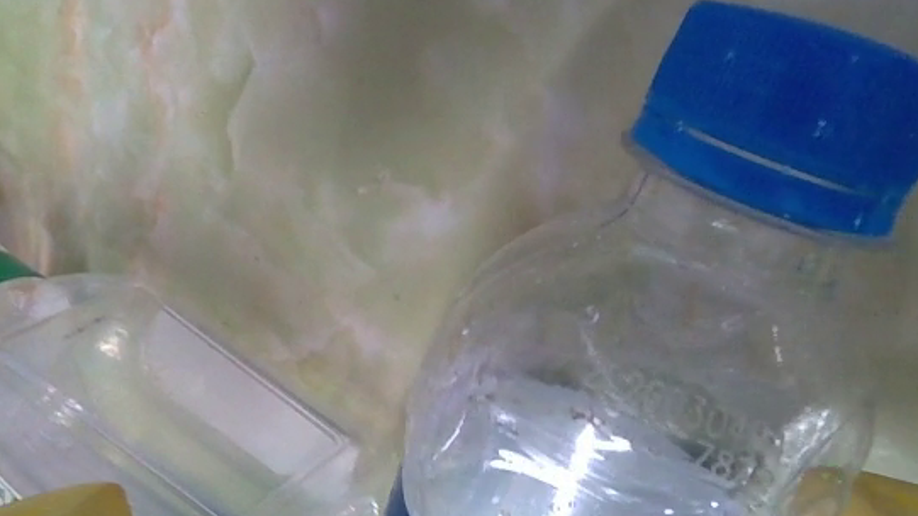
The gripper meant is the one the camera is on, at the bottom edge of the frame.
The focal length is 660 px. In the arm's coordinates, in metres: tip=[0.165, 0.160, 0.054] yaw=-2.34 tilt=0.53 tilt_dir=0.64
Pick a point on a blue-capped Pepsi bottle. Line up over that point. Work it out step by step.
Blue-capped Pepsi bottle: at (649, 420)
Where the gripper would land: (461, 509)
Error right in the image ~ 0.022 m
Error up in the image ~ 0.016 m
Image right, in the arm's axes = (cos(yaw), sin(yaw)) = (cos(-2.34), sin(-2.34)) = (-0.696, -0.718)
Image up, in the arm's axes = (-sin(yaw), cos(yaw)) = (0.718, -0.696)
Move = error right * image right + error up * image up = 0.022 * (-0.696, -0.718) + 0.016 * (0.718, -0.696) = (-0.004, -0.027) m
Goal = tip + move = (0.165, 0.160) + (-0.004, -0.027) = (0.161, 0.133) m
Length of the move = sqrt((-0.004)**2 + (-0.027)**2) = 0.027 m
Lined up already (within 0.02 m)? 0.027 >= 0.02, so no
